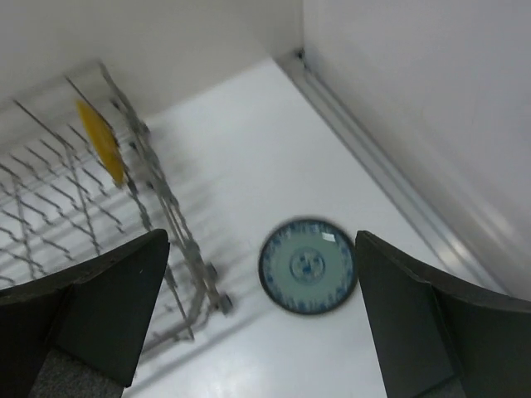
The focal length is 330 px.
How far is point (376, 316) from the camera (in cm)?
11.9
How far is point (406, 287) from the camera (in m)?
0.092
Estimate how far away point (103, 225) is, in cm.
54.2
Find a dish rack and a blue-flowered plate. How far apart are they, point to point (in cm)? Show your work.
Dish rack: at (65, 213), depth ≈ 56.2 cm
Blue-flowered plate: at (307, 264), depth ≈ 48.6 cm
Offset across the image ≈ 42.0 cm
Depth offset = 56.2 - 48.6 = 7.6 cm
Distance = √(offset across the image² + depth offset²) = √(42.0² + 7.6²) = 42.7 cm
